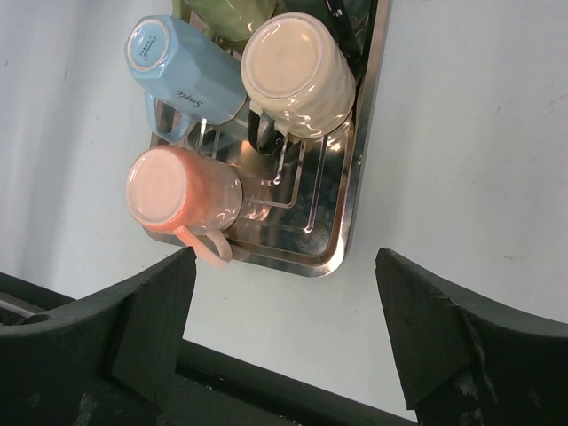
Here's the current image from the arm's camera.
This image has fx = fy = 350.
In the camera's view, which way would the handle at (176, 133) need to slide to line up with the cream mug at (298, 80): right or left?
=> right
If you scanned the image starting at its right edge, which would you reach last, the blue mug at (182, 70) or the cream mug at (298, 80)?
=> the blue mug
